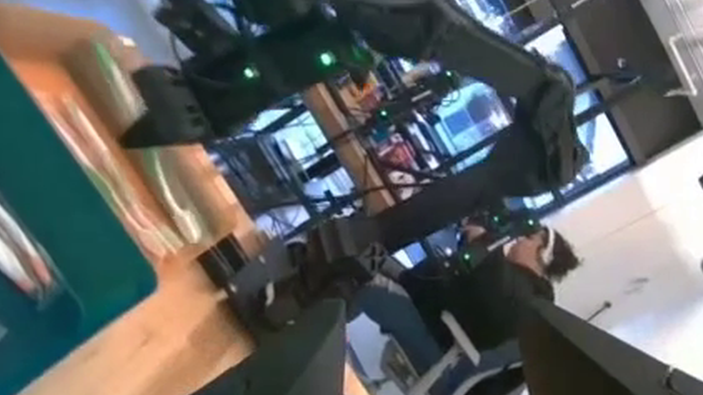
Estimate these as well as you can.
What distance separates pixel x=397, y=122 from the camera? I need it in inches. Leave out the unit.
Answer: 84.8
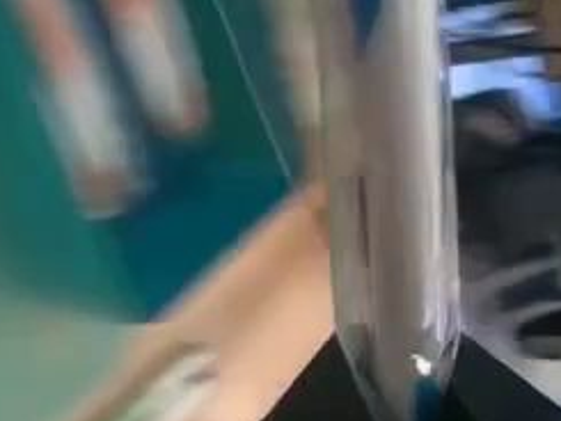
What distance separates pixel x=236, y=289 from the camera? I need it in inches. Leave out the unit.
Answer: 19.6
